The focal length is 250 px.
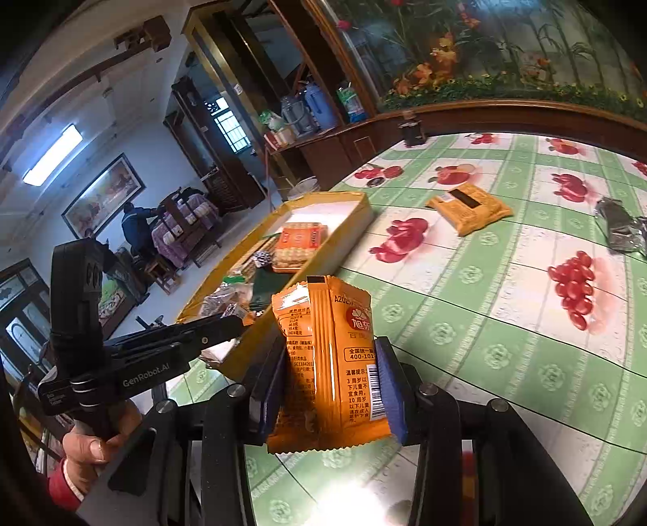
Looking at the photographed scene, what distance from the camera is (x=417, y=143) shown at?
1.730 ft

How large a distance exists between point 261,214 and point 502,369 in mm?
3410

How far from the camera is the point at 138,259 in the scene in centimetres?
337.9

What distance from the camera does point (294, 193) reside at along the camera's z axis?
80.44 inches

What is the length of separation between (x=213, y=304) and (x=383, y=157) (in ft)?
1.618

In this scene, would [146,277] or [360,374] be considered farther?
[146,277]

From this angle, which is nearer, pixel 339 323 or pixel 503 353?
pixel 339 323

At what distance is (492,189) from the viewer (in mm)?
281

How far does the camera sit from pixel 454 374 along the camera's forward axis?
156mm

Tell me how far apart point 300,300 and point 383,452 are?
120mm

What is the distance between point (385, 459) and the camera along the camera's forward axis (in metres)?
0.133

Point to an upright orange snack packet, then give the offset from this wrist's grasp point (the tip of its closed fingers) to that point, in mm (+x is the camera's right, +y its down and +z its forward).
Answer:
[330, 364], offset (-1, 1, -24)

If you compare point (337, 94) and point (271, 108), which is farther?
point (271, 108)

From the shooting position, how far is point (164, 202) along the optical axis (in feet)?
7.813

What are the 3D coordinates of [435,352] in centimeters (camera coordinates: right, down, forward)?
(8.2, 5.7, 17.6)

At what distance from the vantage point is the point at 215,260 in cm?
280.1

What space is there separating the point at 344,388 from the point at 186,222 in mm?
3284

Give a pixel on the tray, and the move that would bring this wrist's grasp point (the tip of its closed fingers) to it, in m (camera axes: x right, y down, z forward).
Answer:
[344, 243], offset (0.017, -0.080, 0.176)

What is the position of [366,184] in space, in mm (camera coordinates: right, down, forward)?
(70, -183, 458)
